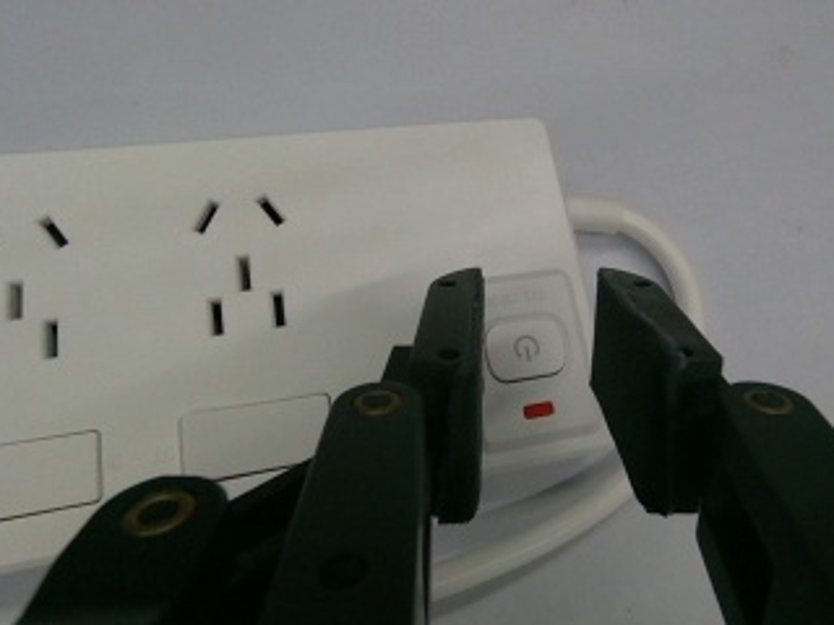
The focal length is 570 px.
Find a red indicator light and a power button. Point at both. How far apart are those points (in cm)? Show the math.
Red indicator light: at (535, 410), depth ~ 12.4 cm
Power button: at (525, 345), depth ~ 12.7 cm
Gap across the image ~ 1.4 cm
Depth gap = 12.7 - 12.4 = 0.3 cm
Distance = sqrt(gap across the image**2 + depth gap**2) = sqrt(1.4**2 + 0.3**2) = 1.4 cm
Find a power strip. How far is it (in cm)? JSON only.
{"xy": [188, 279], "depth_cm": 12.1}
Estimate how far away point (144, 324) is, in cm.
11.7
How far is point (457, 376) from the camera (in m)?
0.077
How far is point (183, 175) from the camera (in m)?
0.127
